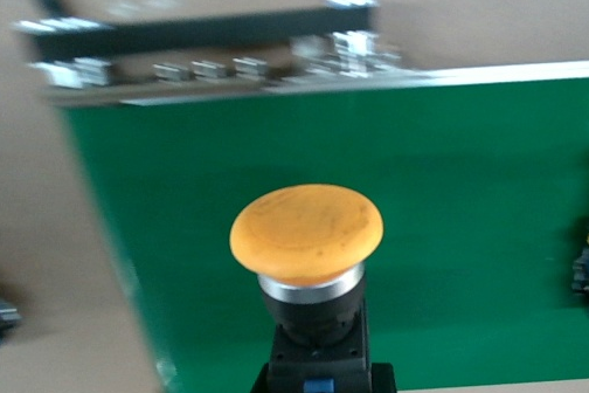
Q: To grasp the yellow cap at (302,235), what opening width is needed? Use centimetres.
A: 3.9 cm
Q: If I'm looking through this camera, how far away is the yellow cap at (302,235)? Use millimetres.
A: 114 mm
